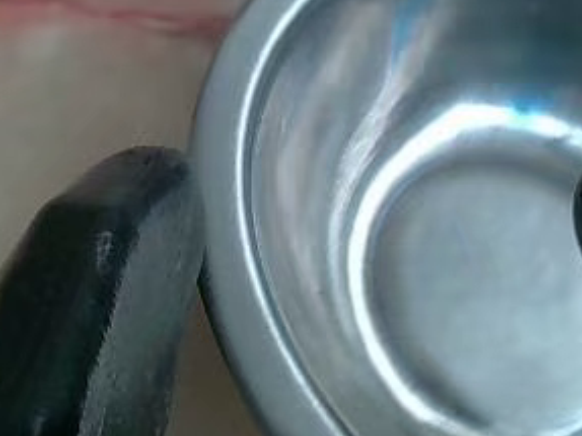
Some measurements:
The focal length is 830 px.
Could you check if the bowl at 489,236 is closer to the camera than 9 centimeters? no
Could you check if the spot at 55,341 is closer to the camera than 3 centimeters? no
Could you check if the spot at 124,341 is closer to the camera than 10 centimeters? yes
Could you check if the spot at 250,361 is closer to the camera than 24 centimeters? yes
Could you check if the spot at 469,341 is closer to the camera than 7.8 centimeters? no
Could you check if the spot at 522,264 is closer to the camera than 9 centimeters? no
